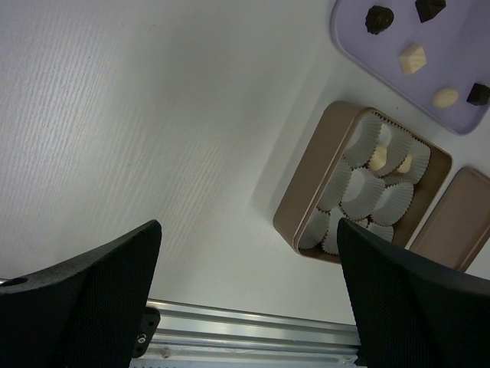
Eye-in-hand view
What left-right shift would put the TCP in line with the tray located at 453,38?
Roughly 26.8 cm to the right.

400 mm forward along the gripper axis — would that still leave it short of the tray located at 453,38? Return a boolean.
False

